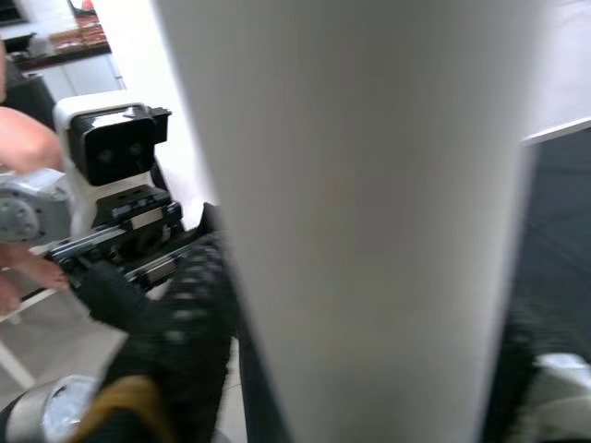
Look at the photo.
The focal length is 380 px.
Can you measure the spot at (367, 166) to the spot at (220, 398)? Measure in cm. approximately 5.2 cm
The spot at (123, 185) is further than the spot at (373, 244) by how much? Measure in cm. approximately 15.0 cm
In this picture, how far from the camera is the spot at (220, 398)? Measure in cm. approximately 7.0 cm
